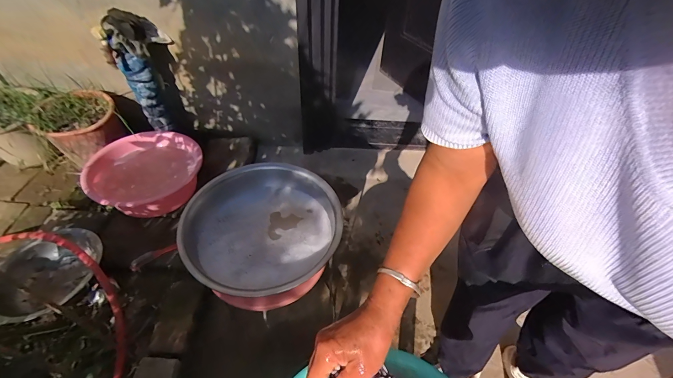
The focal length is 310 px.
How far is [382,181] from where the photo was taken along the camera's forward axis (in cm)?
151.2

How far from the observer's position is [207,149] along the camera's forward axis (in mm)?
1557

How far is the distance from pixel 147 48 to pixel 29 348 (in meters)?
1.075

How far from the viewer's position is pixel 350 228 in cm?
133.9

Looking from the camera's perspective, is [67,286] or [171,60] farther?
[171,60]

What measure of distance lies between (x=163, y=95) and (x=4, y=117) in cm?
62.3

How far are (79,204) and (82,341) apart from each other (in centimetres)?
65.9

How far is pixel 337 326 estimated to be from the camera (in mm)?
350

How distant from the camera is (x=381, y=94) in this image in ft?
6.531

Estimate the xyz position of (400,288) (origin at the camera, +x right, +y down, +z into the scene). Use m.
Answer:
(0.072, 0.112, 0.345)

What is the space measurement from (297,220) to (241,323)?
50.4 cm

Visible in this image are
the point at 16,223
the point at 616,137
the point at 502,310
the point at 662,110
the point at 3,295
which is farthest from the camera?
the point at 16,223

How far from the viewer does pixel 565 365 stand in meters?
0.717

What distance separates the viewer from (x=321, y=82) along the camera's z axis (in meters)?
1.386

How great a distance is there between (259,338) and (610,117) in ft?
3.564

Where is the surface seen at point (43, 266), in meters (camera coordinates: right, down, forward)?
(-1.078, 0.285, 1.135)

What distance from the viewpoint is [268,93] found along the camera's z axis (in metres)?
1.439

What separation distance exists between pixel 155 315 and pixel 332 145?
3.451 feet

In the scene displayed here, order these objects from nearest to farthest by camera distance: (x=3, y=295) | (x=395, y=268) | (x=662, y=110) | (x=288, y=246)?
(x=662, y=110) → (x=395, y=268) → (x=288, y=246) → (x=3, y=295)

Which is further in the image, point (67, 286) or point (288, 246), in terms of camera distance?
point (67, 286)

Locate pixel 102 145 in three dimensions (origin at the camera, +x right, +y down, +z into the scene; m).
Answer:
(-1.030, -0.190, 1.355)

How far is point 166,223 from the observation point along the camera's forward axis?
1.292 meters
